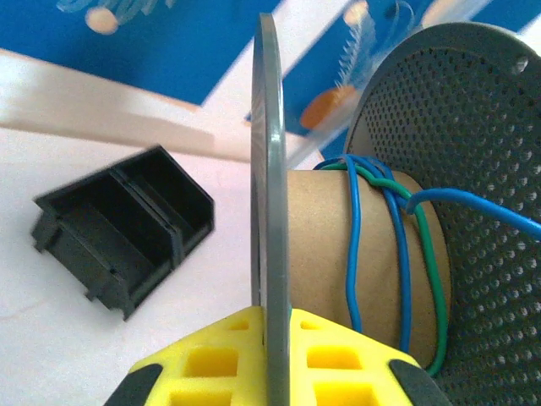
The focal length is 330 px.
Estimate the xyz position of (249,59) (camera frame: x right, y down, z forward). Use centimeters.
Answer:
(-3.9, -26.3, 61.2)

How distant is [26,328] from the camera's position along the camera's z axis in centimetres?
37.3

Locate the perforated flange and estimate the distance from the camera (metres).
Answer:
(474, 127), 0.111 metres

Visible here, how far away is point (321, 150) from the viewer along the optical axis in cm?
96.0

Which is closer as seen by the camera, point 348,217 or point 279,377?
point 279,377

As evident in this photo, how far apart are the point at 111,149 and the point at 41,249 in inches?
9.69

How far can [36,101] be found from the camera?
49.1cm

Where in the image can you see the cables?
[404, 253]

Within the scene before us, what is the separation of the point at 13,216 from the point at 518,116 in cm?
53.1

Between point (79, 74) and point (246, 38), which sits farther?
point (246, 38)

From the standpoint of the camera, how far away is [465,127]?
0.115 m

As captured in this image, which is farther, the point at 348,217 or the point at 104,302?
the point at 104,302

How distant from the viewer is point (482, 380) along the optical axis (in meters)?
0.106

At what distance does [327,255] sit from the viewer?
0.376 ft

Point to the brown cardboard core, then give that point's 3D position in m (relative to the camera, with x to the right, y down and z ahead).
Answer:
(318, 245), at (0.016, 0.015, 0.114)

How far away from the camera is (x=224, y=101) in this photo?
0.677m

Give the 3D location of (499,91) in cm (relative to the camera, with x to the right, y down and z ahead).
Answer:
(7.0, -3.4, 10.1)

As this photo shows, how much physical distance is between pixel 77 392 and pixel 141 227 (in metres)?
0.221

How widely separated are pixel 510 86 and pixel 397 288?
7.3 cm

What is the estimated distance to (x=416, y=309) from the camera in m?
0.120
